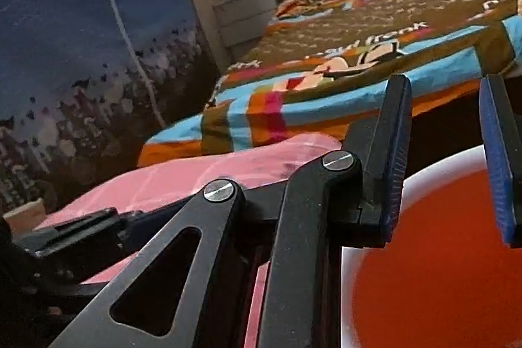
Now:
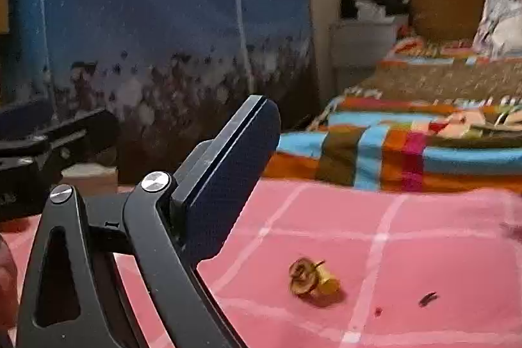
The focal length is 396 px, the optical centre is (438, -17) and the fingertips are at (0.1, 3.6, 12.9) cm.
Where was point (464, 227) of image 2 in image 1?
[253, 171]
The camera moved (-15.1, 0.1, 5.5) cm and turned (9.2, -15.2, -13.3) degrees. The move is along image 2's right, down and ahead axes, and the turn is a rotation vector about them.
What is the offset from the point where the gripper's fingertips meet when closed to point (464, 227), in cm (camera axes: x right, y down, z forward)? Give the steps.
Same point in image 1: (253, 171)
Lens distortion: too large to triangulate
Depth ≈ 26.2 cm
Right of the camera ≈ 2.0 cm
Down from the camera ≈ 18.8 cm
From the fingertips = (right, down, depth) − fingertips = (2.0, 18.8, 26.2) − (0.1, 3.6, 12.9) = (1.9, 15.2, 13.3) cm
Between the fingers? no
